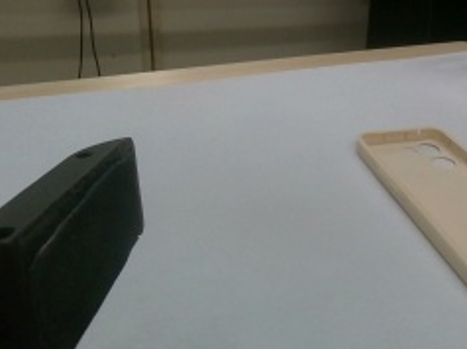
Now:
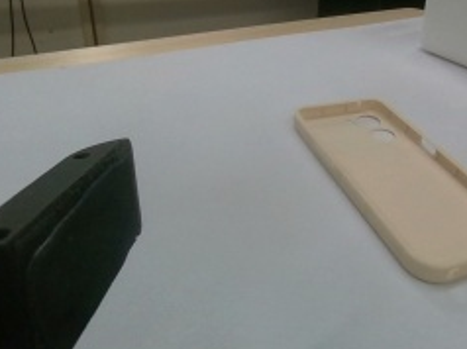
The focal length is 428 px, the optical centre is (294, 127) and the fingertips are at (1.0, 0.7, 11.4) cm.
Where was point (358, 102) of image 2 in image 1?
[418, 131]
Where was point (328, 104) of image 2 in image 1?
[389, 131]
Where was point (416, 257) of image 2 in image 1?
out of view
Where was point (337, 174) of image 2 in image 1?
[402, 198]
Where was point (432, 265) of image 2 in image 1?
out of view
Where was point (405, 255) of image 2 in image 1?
out of view
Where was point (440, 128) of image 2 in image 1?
out of view
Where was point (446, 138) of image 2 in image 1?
out of view
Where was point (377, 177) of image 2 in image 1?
[441, 203]
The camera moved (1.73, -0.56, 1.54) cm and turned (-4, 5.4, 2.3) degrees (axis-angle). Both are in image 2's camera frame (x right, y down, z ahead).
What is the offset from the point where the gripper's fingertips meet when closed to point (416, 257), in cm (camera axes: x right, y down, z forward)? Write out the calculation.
Same point in image 1: out of view, so can't triangulate
Depth ≈ 20.6 cm
Right of the camera = (x − centre x) × depth ÷ focal length = (416 − 294) × 20.6 ÷ 428 = 5.9 cm
Down from the camera = (y − centre y) × depth ÷ focal length = (257 − 127) × 20.6 ÷ 428 = 6.3 cm
Offset = (right, down, depth) − fingertips = (5.9, 6.3, 20.6) − (1.0, 0.7, 11.4) = (4.9, 5.6, 9.2) cm
If I closed now, would that point be between the fingertips? no
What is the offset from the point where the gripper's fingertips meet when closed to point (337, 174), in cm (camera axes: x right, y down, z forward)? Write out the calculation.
Same point in image 1: (402, 198)
Lens distortion: small
Without the rotation = (402, 198) rotated by (4, -5.4, -2.3) degrees = (361, 163)
Parallax in x = 361 − 337 = 24 px
Pixels from centre = 361 − 294 = 67 px
Depth = (focal length × move right − pixels from centre × move ahead) ÷ parallax = (428 × 1.73 − 67 × 1.54) ÷ 24 = (740.44 − 103.18) ÷ 24 = 637.26 ÷ 24 = 26.6 cm
Right of the camera = (x − centre x) × depth ÷ focal length = (337 − 294) × 26.6 ÷ 428 = 2.7 cm
Down from the camera = (y − centre y) × depth ÷ focal length = (174 − 127) × 26.6 ÷ 428 = 2.9 cm
Offset = (right, down, depth) − fingertips = (2.7, 2.9, 26.6) − (1.0, 0.7, 11.4) = (1.7, 2.2, 15.2) cm
If I closed now, would that point be between the fingertips? no
